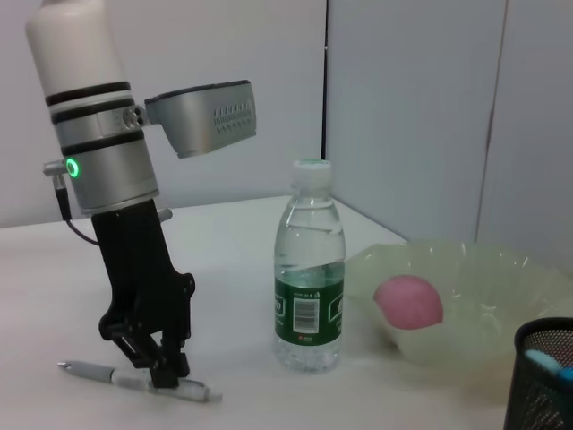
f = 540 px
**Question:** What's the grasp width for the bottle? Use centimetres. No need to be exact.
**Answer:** 6 centimeters.

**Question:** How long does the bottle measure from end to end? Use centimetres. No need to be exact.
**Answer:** 18 centimeters.

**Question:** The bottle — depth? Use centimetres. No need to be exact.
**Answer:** 44 centimeters.

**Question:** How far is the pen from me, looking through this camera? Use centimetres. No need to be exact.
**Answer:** 46 centimeters.

